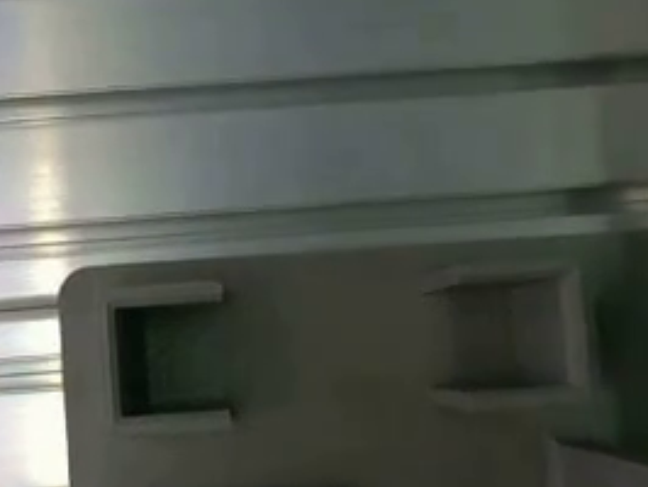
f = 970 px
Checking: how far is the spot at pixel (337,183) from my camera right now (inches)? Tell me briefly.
Close to 11.7 inches.
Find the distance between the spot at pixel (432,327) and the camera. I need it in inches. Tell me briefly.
Looks like 11.4 inches.
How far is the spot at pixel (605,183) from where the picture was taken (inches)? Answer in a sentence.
The spot at pixel (605,183) sits about 12.1 inches away.
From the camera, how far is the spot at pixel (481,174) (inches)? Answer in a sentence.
The depth is 11.9 inches.
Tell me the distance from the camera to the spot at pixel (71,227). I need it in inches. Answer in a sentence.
The camera is 11.2 inches from the spot at pixel (71,227).
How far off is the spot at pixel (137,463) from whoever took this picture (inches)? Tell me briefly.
10.8 inches from the camera.
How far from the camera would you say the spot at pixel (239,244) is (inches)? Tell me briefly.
Roughly 11.5 inches.
